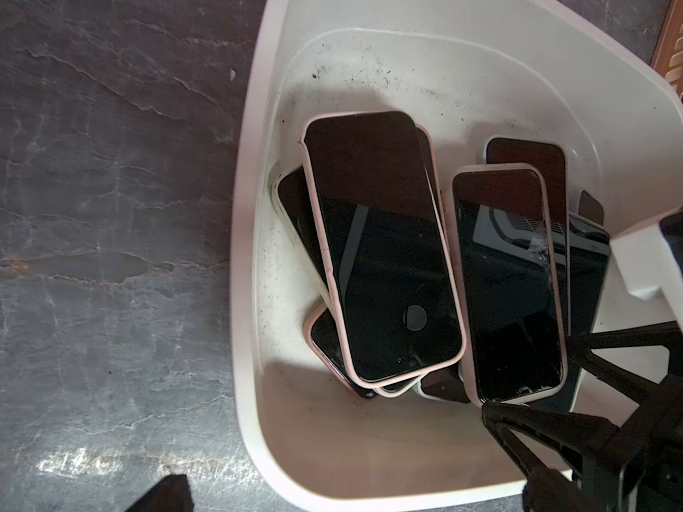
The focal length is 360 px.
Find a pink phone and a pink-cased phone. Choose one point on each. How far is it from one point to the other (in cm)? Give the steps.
Pink phone: at (394, 300), depth ≈ 20.7 cm
Pink-cased phone: at (419, 372), depth ≈ 20.6 cm
Gap across the image ≈ 4.2 cm
Depth gap = 20.7 - 20.6 = 0.1 cm
Total distance = √(gap across the image² + depth gap²) = √(4.2² + 0.1²) = 4.2 cm
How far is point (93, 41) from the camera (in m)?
0.187
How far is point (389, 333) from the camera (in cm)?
20.4
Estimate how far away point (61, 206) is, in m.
0.184
